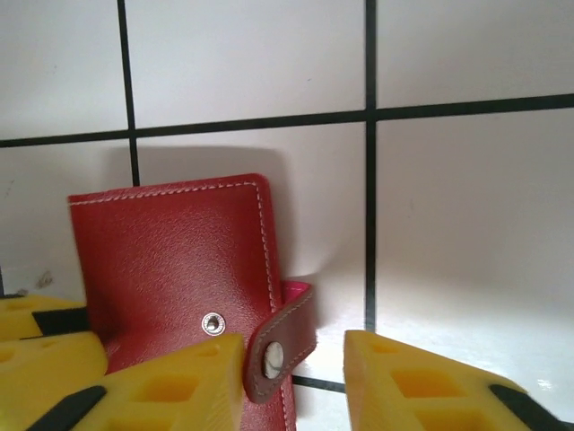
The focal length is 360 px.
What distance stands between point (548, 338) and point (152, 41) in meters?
0.18

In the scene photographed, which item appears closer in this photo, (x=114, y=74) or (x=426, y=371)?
(x=426, y=371)

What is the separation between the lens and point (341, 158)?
123 millimetres

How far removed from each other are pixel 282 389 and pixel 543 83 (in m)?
0.13

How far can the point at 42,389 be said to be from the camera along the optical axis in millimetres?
102

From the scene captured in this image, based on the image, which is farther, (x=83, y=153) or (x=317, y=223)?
(x=83, y=153)

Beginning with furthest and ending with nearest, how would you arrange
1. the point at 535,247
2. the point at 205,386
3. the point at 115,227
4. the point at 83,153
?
the point at 83,153
the point at 115,227
the point at 535,247
the point at 205,386

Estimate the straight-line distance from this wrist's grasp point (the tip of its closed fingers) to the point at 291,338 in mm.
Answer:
22

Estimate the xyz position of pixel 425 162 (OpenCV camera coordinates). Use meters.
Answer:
(0.045, -0.018, 0.114)

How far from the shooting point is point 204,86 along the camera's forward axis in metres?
0.14

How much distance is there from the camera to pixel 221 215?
12.2 centimetres

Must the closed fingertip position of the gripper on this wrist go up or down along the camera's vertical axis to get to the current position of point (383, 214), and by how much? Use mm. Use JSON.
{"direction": "up", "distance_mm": 36}

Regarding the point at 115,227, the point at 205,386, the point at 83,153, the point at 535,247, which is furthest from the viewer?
the point at 83,153

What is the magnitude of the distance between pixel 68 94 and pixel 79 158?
0.03m

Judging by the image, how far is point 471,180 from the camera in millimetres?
110

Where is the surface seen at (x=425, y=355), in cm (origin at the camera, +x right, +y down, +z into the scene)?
(2.9, 2.9, 7.4)

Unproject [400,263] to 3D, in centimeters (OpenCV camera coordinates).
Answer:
(3.9, 1.5, 12.1)

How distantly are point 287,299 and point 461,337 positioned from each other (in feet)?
0.20

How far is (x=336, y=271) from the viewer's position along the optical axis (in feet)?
0.42

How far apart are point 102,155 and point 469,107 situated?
147 millimetres

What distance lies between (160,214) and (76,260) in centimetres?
7.8

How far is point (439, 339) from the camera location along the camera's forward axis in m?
0.12

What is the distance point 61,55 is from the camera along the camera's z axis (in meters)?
0.16

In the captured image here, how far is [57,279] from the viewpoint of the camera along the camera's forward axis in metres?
0.18

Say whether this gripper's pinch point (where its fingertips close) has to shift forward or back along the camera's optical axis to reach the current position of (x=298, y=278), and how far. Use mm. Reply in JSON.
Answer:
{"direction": "forward", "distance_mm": 41}

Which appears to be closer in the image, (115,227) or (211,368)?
(211,368)

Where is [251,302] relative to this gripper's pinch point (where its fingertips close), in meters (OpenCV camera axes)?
(-0.014, -0.006, 0.031)
